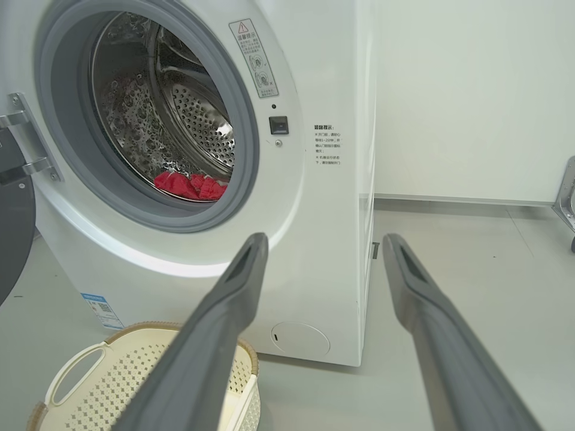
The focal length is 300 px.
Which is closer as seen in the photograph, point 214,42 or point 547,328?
point 214,42

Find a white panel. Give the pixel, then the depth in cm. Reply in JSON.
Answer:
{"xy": [493, 96], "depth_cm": 69.8}

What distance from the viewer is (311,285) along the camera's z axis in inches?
16.97

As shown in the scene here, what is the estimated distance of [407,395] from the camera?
489 millimetres

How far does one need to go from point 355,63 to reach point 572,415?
2.072 ft

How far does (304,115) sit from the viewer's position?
30.5 cm

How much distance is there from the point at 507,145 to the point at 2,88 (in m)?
1.041

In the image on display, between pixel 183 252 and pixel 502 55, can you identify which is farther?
pixel 502 55

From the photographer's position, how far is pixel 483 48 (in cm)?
65.0

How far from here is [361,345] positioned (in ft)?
1.639

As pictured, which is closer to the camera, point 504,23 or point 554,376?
point 554,376

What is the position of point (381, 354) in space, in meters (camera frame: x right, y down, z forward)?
(0.182, 0.269, 0.560)

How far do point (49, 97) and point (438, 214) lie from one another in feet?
3.287

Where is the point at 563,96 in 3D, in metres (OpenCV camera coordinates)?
(0.668, -0.289, 0.643)

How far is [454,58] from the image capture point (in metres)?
0.681

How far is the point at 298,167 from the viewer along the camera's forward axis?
0.354 metres

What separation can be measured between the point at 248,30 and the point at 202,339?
0.310 meters

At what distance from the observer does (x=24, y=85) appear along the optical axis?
0.406 metres
